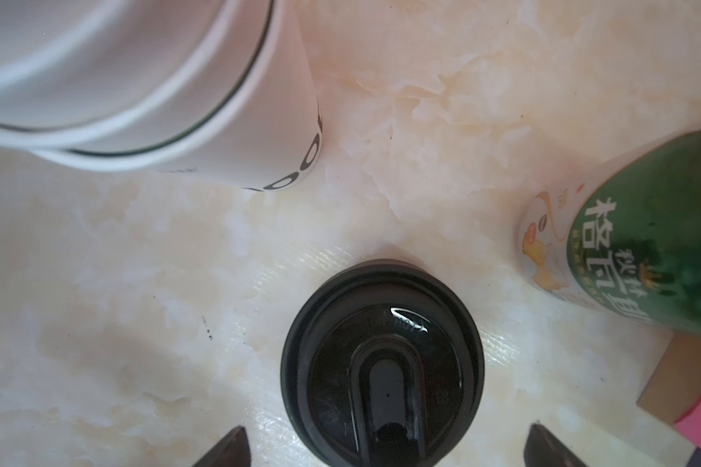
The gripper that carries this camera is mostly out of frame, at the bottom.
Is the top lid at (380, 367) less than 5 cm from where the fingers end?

Yes

